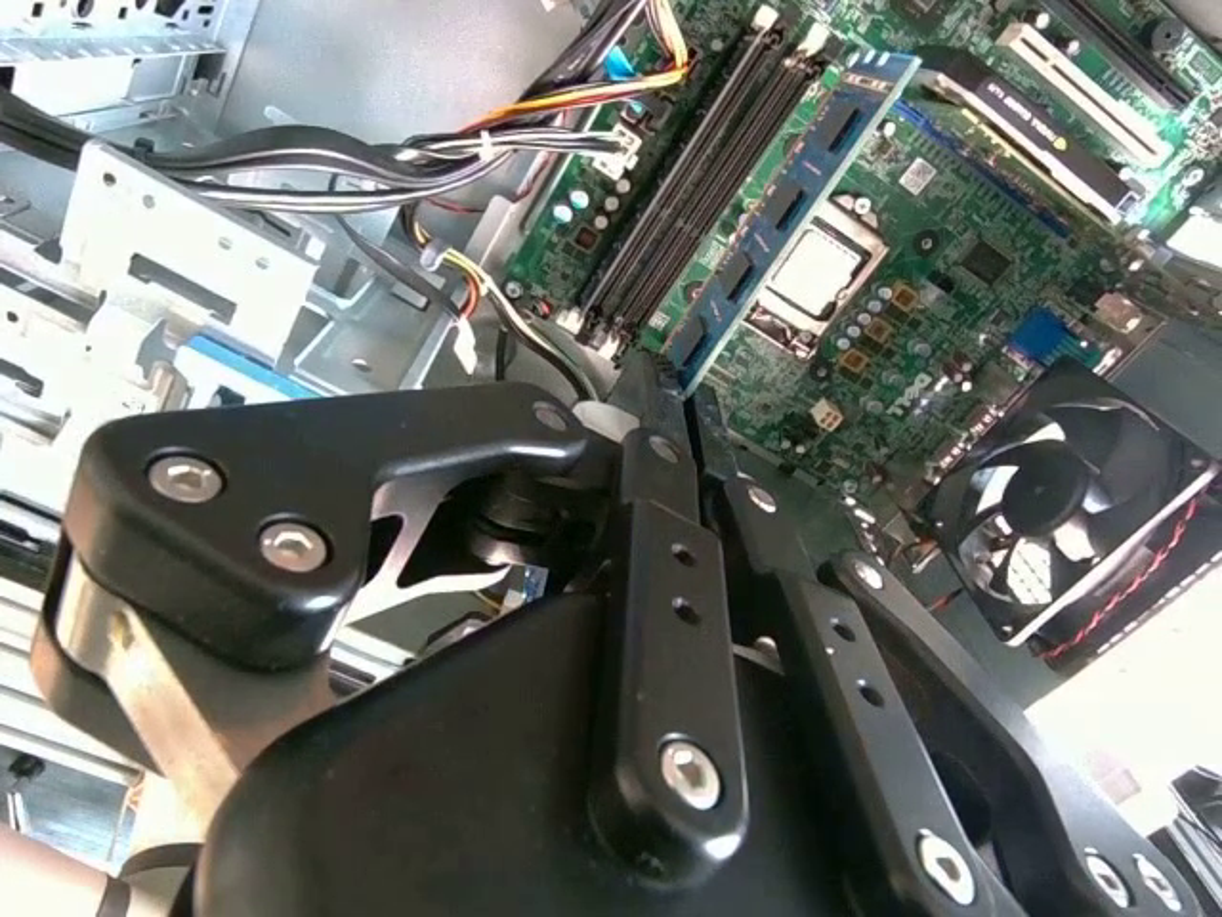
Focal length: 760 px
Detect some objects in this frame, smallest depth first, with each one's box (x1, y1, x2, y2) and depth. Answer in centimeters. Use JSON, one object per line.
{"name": "metal drive bracket", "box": [61, 141, 317, 363], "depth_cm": 19.1}
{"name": "black cooling fan", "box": [922, 361, 1218, 646], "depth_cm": 28.1}
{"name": "green motherboard", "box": [508, 0, 1222, 502], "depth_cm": 34.1}

